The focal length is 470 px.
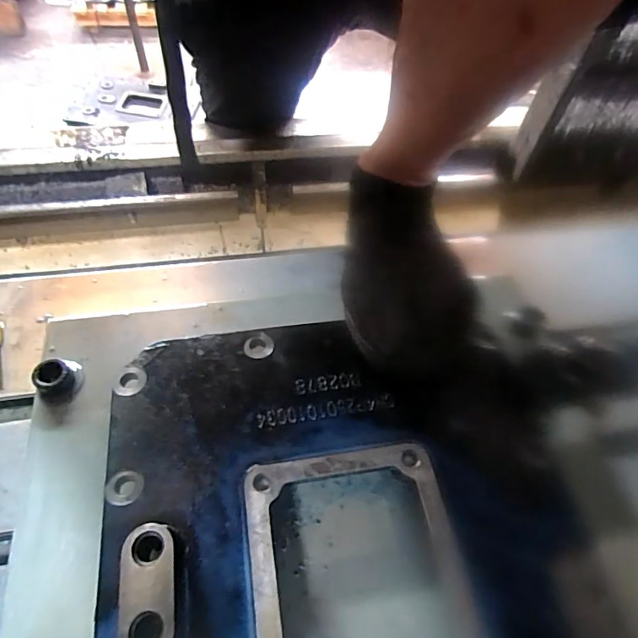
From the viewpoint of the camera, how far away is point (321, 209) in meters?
0.80

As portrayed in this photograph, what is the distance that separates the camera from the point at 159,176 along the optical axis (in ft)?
2.31

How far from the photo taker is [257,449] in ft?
0.93

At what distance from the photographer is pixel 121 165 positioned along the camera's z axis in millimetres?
667

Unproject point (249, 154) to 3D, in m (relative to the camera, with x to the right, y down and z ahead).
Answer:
(-0.103, -0.242, 0.689)

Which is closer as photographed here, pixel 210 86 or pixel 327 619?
pixel 327 619

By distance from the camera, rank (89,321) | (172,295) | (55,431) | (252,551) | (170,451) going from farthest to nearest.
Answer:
(172,295) > (89,321) > (55,431) > (170,451) > (252,551)

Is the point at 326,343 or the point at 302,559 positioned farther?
the point at 326,343

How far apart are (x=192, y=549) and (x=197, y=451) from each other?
0.176 feet

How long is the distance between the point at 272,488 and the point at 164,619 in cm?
8.1

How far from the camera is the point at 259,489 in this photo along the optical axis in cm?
27.0

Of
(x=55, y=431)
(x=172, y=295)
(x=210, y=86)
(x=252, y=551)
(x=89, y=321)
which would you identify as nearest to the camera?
(x=252, y=551)

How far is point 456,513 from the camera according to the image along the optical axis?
27.0 cm

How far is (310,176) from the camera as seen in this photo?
2.544 ft

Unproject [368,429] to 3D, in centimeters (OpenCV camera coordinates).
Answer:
(3.1, 7.0, 29.5)

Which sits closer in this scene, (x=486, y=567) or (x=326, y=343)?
(x=486, y=567)

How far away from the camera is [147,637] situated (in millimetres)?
214

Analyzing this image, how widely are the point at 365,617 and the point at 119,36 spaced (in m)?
2.46

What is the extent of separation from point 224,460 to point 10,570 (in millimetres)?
137

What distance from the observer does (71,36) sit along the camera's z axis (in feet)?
6.72

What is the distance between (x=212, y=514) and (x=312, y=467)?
0.06 metres

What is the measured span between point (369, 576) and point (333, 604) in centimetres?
2.6

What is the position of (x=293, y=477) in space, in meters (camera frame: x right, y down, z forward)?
(-0.015, 0.093, 0.274)
